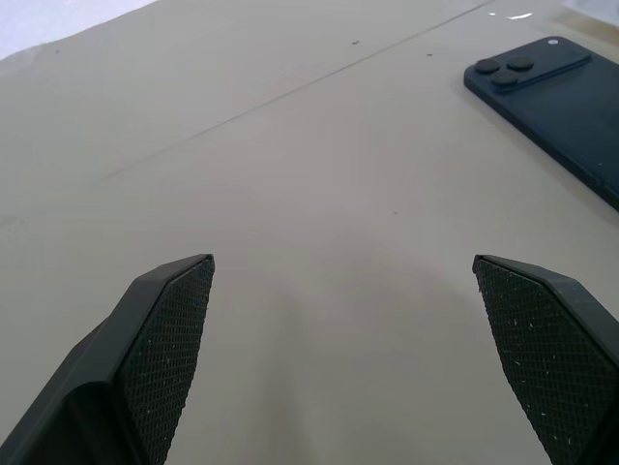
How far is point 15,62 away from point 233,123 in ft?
1.254

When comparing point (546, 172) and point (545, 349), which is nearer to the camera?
point (545, 349)

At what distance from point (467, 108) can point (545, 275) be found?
0.637ft

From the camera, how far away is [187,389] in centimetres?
8.2

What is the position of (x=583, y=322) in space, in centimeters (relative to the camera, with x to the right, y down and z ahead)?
(4.7, 1.5, 6.4)

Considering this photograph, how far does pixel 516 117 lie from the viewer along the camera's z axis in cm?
21.7

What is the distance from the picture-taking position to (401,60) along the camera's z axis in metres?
0.292

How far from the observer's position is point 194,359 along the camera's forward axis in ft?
0.289

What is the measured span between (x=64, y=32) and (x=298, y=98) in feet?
1.299

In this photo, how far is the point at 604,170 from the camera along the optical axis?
0.179 meters

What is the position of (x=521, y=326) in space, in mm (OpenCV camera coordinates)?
(45, 20, 80)

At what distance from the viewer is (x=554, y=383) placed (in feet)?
0.227

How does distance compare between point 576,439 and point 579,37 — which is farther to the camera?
point 579,37

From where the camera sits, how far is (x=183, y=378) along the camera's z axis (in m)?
0.079

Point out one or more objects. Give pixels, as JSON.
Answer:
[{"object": "phone", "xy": [560, 98]}]

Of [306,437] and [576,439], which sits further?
[306,437]

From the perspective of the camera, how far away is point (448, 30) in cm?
30.5
